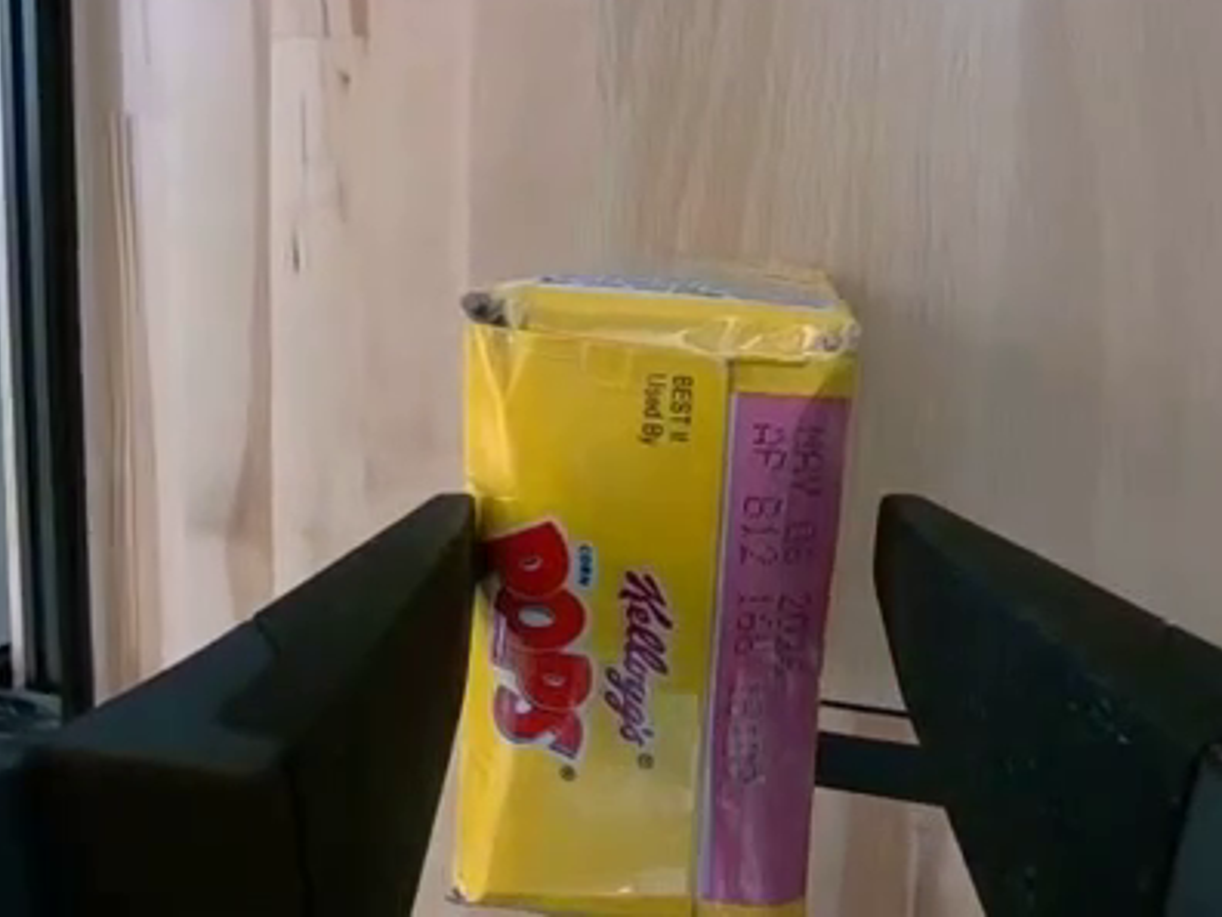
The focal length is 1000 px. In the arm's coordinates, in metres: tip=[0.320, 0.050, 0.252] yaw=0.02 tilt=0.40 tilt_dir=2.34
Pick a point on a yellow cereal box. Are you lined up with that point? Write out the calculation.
Yellow cereal box: pixel (624, 640)
Spot straight below the gripper: (691, 543)
Offset right in the picture ~ -0.006 m
Offset up in the picture ~ -0.009 m
Picture right, in the arm's axes = (cos(yaw), sin(yaw)) = (cos(0.02), sin(0.02)) = (1.000, 0.020)
Picture up, in the arm's axes = (-sin(yaw), cos(yaw)) = (-0.020, 1.000)
Move = offset right * picture right + offset up * picture up = -0.006 * (1.000, 0.020) + (-0.009) * (-0.020, 1.000) = (-0.006, -0.009) m
New position = tip + move = (0.320, 0.050) + (-0.006, -0.009) = (0.314, 0.041) m
Length of the move = sqrt((-0.006)**2 + (-0.009)**2) = 0.011 m
Lined up (within 0.02 m)? 0.011 < 0.02, so yes
